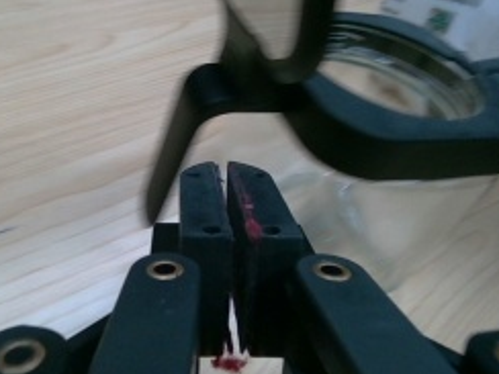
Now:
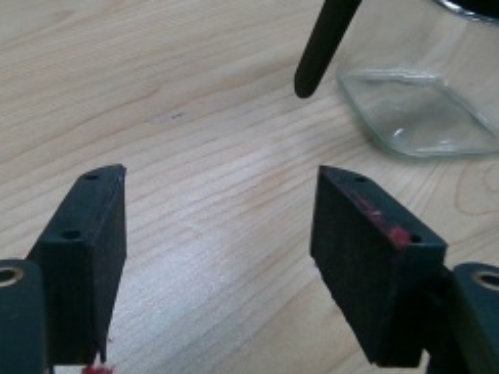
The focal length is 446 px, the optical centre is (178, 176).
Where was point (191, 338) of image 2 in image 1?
out of view
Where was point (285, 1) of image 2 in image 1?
[178, 74]
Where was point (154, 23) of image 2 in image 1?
[14, 96]
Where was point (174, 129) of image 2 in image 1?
out of view
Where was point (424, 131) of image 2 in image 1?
hidden
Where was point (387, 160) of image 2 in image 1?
hidden
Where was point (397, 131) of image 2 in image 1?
hidden
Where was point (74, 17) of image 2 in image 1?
out of view
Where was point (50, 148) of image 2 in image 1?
out of view
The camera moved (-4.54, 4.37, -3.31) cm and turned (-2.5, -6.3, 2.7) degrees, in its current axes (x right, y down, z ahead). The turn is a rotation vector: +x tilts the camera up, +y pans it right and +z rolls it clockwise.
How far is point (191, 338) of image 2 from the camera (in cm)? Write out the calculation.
Match in image 1: out of view, so can't triangulate
Depth ≈ 13.2 cm
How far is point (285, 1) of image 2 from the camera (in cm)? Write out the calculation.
Match in image 1: (178, 74)
Lens distortion: small
Without the rotation = (178, 74) rotated by (2.5, 6.3, -2.7) degrees = (222, 52)
Disparity in x = 222 - 285 = -63 px
Pixels from centre = 222 - 178 = 44 px
Depth = (focal length × move right - pixels from centre × move ahead) / disparity = (446 × (-4.54) - 44 × (-3.31)) / (-63) = (-2024.84 - (-145.64)) / (-63) = -1879.2 / (-63) = 29.8 cm
